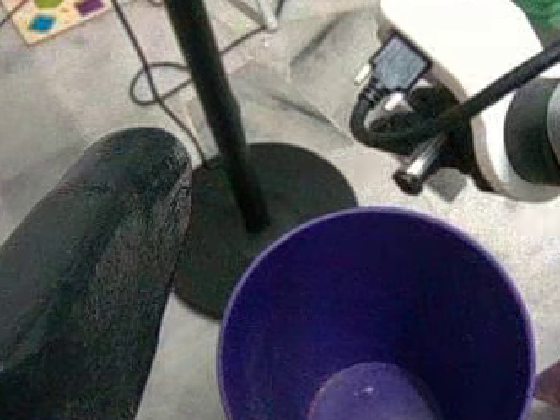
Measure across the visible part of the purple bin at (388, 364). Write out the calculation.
Actual size ≈ 26.6 cm
Endpoints: (218, 364), (533, 364)
Apparent size = 533 − 218 = 315 px
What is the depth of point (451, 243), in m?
0.650
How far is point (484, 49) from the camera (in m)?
0.276
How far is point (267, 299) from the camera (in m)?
0.653
